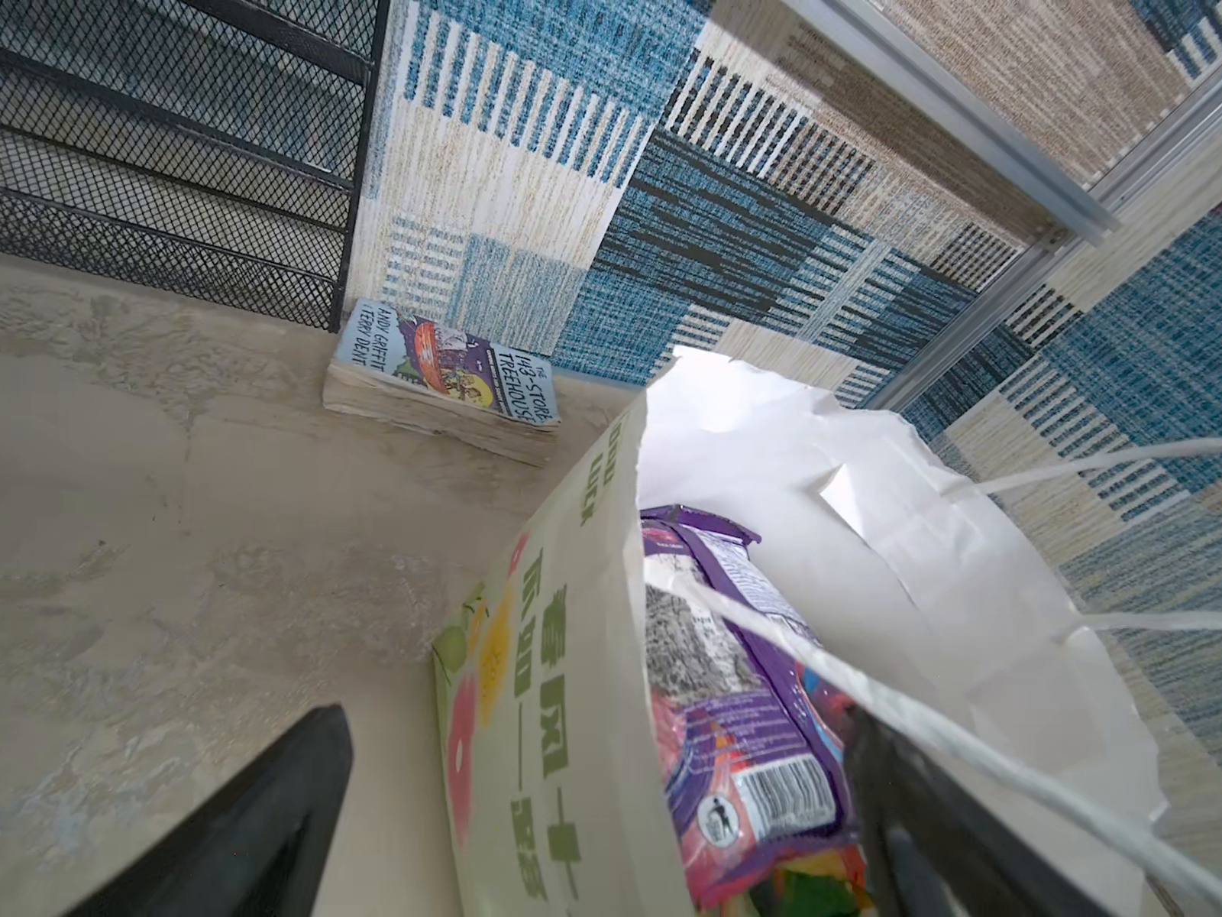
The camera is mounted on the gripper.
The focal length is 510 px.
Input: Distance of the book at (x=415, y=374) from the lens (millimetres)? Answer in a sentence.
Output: In camera coordinates, the book at (x=415, y=374) has a depth of 447 millimetres.
